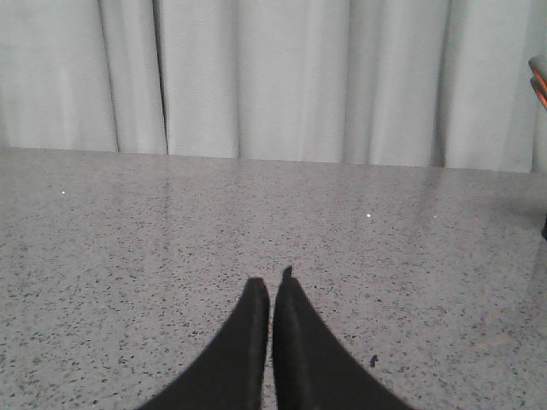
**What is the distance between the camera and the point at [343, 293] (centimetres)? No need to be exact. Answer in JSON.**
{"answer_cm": 30}

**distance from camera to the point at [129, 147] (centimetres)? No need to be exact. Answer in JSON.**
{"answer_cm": 64}

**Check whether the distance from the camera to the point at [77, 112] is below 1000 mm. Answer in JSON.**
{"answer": true}

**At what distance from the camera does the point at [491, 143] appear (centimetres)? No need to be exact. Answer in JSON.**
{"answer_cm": 62}

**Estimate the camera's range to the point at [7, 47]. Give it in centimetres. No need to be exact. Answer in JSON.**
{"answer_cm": 59}

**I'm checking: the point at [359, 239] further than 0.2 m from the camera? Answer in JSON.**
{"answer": true}

